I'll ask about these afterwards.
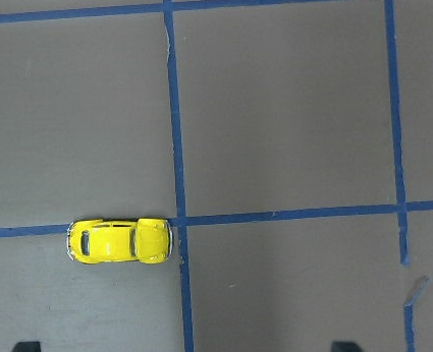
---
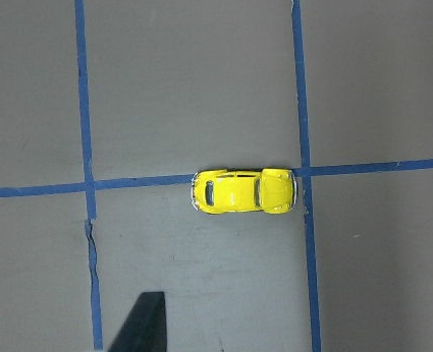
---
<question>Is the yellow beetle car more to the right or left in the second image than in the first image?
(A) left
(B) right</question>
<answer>(B)</answer>
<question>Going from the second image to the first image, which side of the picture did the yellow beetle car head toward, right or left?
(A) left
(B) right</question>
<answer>(A)</answer>
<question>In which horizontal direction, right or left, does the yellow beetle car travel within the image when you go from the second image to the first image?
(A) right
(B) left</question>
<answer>(B)</answer>
